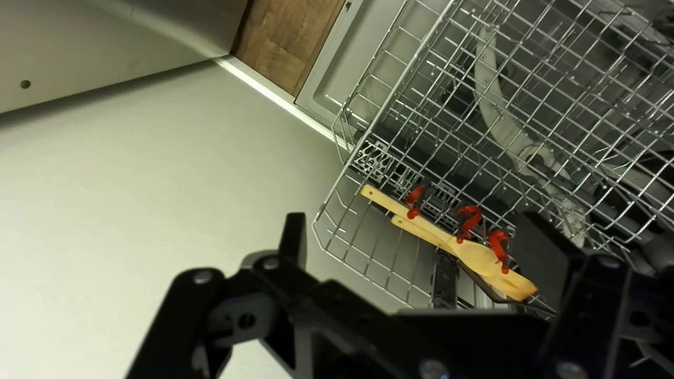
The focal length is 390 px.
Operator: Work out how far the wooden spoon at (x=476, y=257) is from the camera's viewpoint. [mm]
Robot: About 721 millimeters from the camera.
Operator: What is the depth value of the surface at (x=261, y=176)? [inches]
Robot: Approximately 35.2 inches.
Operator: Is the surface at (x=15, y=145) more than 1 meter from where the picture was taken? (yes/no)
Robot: no
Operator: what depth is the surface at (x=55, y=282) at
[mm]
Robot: Looks like 502 millimeters.
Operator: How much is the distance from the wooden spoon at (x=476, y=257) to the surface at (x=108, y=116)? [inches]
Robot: About 30.4 inches apart.
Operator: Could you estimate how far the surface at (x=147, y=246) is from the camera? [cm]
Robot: Approximately 61.3 centimeters.
